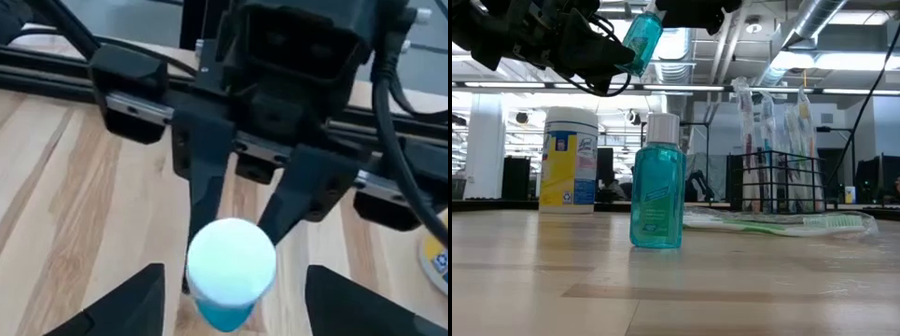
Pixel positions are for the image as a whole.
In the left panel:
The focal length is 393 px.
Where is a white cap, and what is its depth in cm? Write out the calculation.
Position in the image: (230, 263)
Opposite edges: (187, 263), (275, 263)
Span in the image = 275 - 187 = 88 px
Real span ~ 2.2 cm
Distance = focal length * real span / span in the image = 393 * 2.2 / 88 = 9.8 cm
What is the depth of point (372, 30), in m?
0.15
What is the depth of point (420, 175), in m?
0.17
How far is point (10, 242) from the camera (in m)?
0.39
